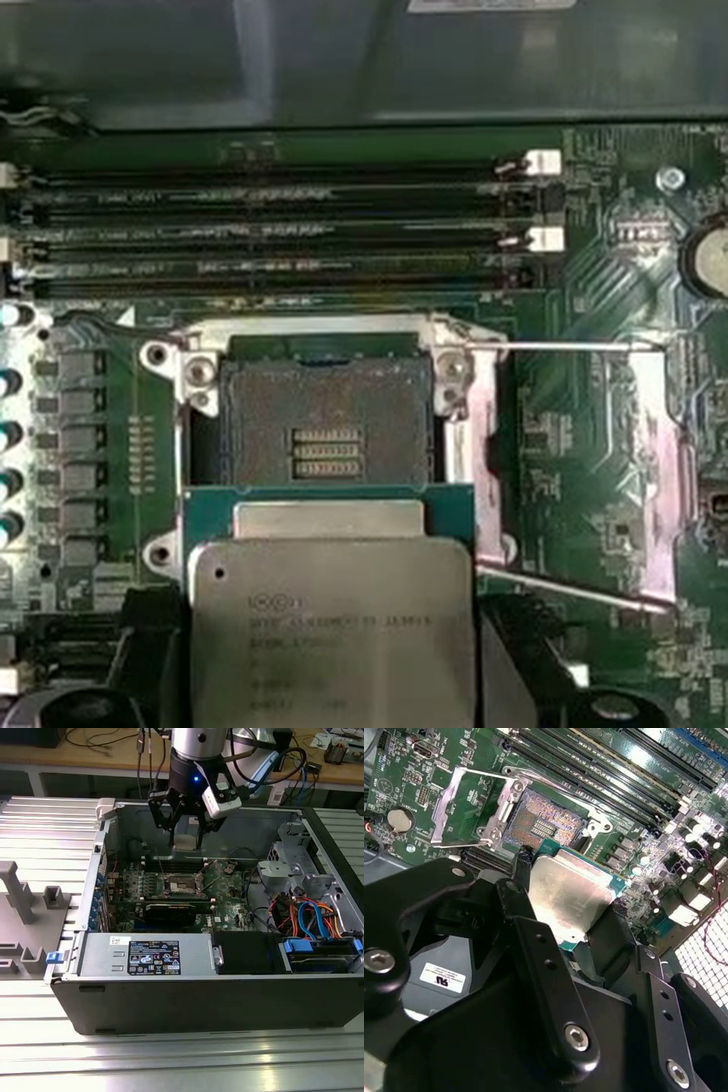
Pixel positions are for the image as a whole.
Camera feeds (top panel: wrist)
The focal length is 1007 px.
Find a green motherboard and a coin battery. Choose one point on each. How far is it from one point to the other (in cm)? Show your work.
Green motherboard: pixel (602, 460), depth ≈ 27.9 cm
Coin battery: pixel (723, 260), depth ≈ 27.7 cm
Offset across the image ≈ 6.5 cm
Depth offset = 27.9 - 27.7 = 0.2 cm
Total distance = sqrt(offset across the image^2 + depth offset^2) = sqrt(6.5^2 + 0.2^2) = 6.5 cm
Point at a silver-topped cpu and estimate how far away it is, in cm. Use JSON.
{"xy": [333, 660], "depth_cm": 14.7}
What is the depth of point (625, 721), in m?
0.106
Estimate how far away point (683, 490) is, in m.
0.277
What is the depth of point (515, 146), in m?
0.283
